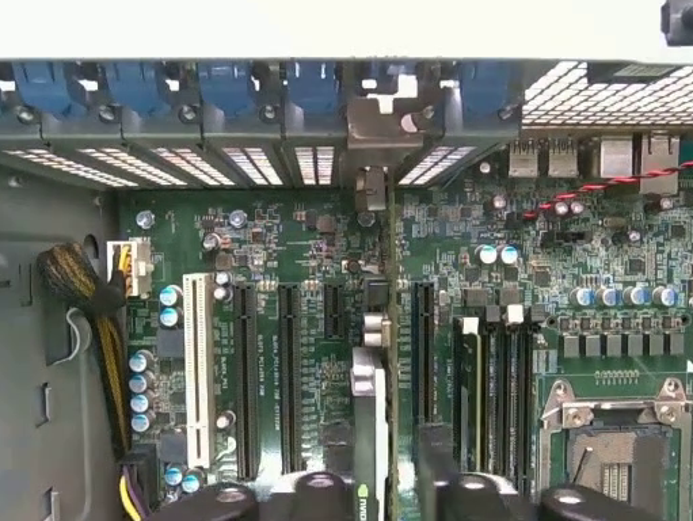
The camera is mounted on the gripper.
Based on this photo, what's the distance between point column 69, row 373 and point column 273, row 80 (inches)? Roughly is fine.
About 6 in.
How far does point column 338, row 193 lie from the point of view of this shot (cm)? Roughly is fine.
About 25 cm.
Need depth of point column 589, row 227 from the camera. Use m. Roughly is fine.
About 0.25 m.
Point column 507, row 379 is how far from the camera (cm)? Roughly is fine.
About 25 cm.
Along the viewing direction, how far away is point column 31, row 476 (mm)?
About 177 mm.
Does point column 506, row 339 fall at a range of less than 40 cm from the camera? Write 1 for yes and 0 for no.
1
